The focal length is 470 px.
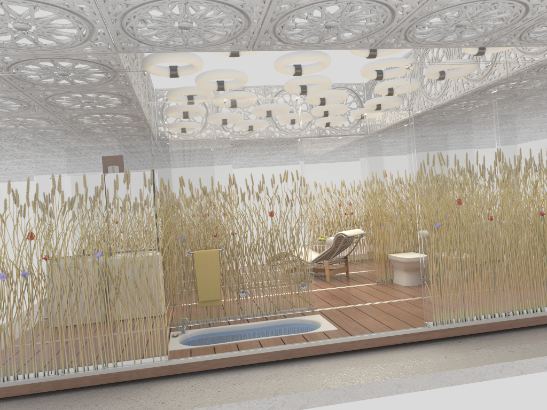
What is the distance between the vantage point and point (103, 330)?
410cm

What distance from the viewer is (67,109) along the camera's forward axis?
4.07 m

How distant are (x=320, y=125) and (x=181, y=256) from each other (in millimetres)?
6071

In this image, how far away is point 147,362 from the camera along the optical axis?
4.16 meters

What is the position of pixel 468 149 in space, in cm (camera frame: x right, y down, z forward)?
(195, -56, 474)

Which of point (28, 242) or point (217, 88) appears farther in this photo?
point (217, 88)

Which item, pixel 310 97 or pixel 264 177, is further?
pixel 310 97

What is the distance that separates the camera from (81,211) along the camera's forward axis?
13.4 ft

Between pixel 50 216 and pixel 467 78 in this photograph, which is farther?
pixel 467 78

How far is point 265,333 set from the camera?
506cm

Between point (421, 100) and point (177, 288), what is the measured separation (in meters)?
3.33

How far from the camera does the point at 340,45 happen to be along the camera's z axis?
453cm

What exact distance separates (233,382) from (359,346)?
4.18 ft

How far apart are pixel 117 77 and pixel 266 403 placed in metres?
3.00

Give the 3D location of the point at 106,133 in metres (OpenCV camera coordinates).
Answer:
(-1.45, -0.62, 4.13)

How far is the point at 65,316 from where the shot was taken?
13.3 ft

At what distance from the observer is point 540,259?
4873mm

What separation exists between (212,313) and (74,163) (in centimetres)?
238

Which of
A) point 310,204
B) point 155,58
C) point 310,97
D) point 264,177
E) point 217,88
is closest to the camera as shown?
point 155,58

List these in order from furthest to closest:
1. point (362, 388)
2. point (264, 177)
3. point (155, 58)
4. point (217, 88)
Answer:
point (217, 88) → point (264, 177) → point (155, 58) → point (362, 388)

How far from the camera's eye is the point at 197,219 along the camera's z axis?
549 cm

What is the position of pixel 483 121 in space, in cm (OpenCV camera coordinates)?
(212, -84, 478)

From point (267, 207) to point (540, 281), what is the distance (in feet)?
9.89
